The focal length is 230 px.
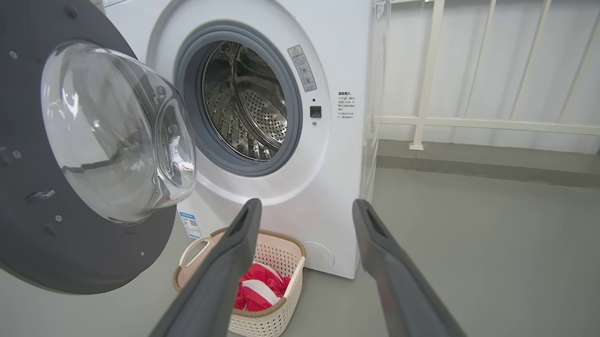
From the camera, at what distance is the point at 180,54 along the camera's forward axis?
0.47m

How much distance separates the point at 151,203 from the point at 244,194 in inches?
10.32

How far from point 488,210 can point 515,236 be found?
12.9cm

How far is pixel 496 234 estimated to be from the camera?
683 millimetres

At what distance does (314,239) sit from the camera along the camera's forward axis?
54.7 cm

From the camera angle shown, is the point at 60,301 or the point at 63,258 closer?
the point at 63,258

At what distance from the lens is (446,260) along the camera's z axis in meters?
0.61

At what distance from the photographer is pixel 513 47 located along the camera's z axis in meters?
0.89

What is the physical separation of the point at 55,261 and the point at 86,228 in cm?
4.5

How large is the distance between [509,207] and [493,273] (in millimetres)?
367

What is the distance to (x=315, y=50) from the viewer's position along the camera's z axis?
365mm

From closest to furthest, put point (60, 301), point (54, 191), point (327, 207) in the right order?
point (54, 191)
point (327, 207)
point (60, 301)

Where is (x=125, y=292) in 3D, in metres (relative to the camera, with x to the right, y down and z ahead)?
(-0.455, 0.331, 0.602)

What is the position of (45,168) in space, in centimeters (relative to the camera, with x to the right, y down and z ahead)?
(-25.2, 0.0, 22.3)

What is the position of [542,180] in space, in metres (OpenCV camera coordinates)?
(1.021, 0.048, 0.910)

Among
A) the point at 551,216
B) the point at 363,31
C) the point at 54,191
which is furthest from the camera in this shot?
the point at 551,216

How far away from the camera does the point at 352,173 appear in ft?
1.42

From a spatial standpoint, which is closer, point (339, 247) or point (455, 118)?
point (339, 247)

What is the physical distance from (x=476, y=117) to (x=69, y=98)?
1367 mm

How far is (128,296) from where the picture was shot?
0.59m

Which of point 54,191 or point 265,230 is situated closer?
point 54,191

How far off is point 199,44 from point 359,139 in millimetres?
358

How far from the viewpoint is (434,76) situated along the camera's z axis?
1039mm
